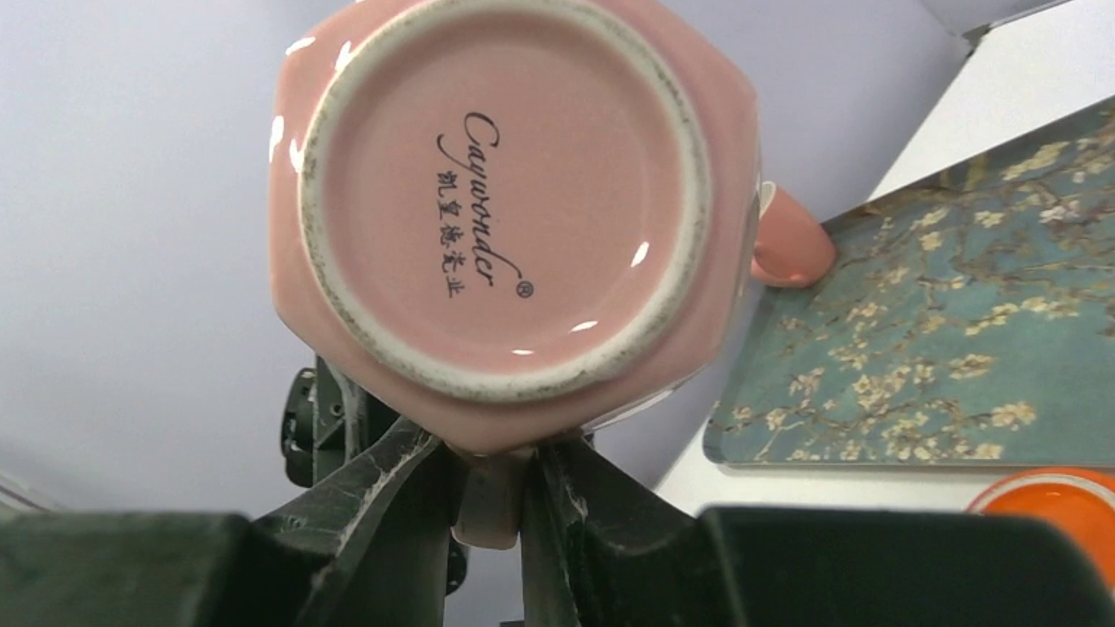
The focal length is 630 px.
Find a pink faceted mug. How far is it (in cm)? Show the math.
Pixel: (522, 196)
Opposite edges: (280, 315), (744, 77)
Apparent size = √((744 − 280)² + (315 − 77)²) = 521 px
Physical size ≈ 6.2 cm
Distance from the camera = focal length × physical size / apparent size = 630 × 6.2 / 521 = 7.5 cm
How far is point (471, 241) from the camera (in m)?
0.073
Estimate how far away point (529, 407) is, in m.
0.076
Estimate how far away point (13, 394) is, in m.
0.665
